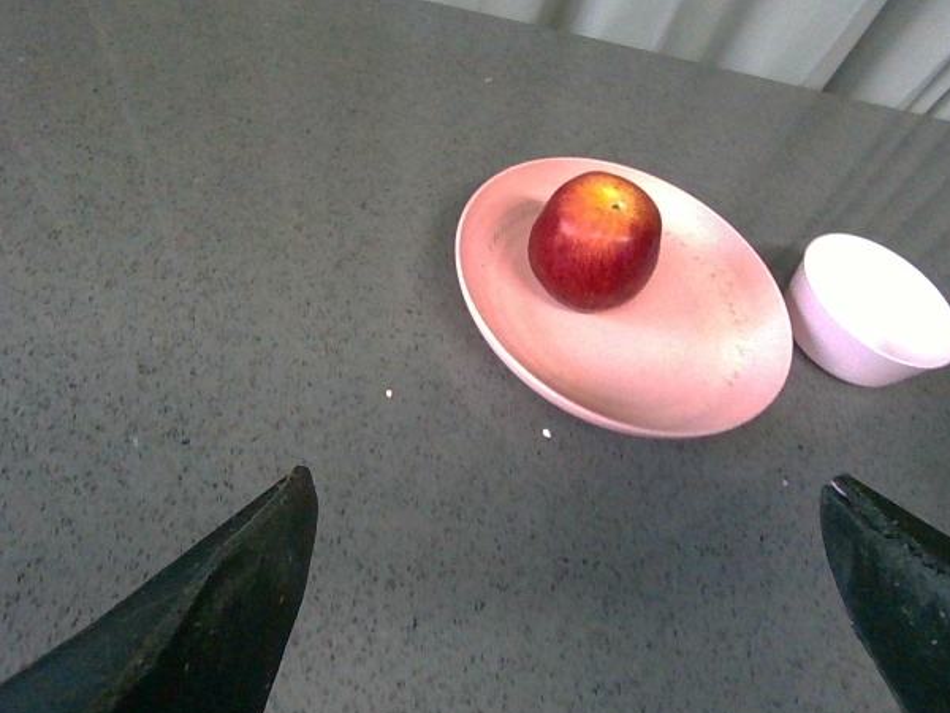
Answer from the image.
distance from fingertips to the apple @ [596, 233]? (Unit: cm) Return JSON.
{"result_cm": 26.1}
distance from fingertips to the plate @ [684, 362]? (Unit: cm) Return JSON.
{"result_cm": 30.5}
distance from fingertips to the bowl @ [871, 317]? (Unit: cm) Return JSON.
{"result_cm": 44.1}
